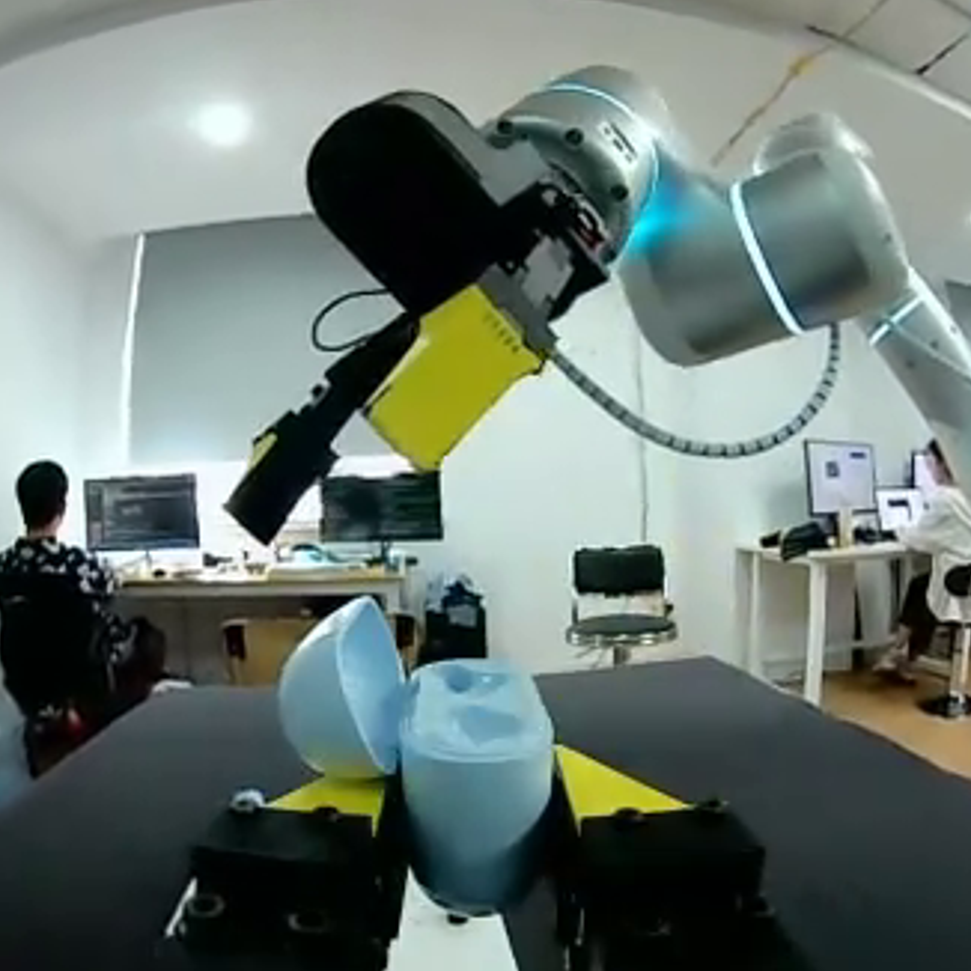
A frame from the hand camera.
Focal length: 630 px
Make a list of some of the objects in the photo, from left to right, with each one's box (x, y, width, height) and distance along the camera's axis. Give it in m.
1. computer monitor: [83, 474, 117, 77]; 2.564 m
2. computer monitor: [319, 471, 125, 74]; 2.664 m
3. office chair: [566, 545, 113, 122]; 2.066 m
4. white desk: [736, 542, 172, 164]; 2.686 m
5. computer monitor: [804, 441, 72, 77]; 2.499 m
6. computer monitor: [876, 488, 50, 45]; 2.504 m

